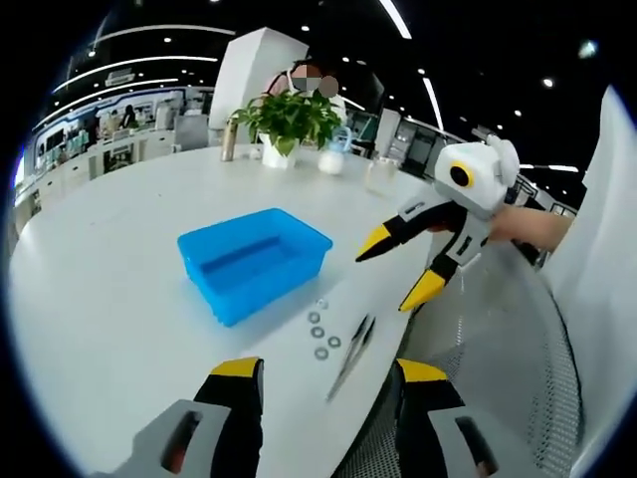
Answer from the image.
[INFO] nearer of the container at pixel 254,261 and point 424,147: the container at pixel 254,261
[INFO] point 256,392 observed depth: 7.5cm
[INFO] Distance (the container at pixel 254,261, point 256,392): 23.2cm
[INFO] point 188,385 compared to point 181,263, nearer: point 188,385
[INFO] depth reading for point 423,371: 8.6cm
